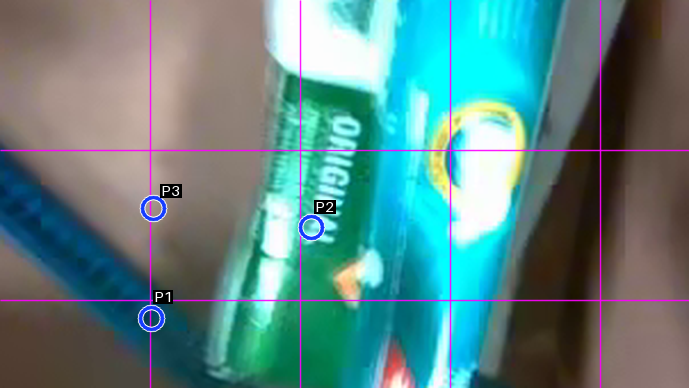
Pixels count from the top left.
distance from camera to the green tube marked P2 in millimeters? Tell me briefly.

The depth is 130 mm.

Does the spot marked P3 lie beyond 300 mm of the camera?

Nope.

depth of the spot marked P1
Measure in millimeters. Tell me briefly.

165 mm from the camera.

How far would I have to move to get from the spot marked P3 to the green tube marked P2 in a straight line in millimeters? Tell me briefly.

They're about 45 mm apart.

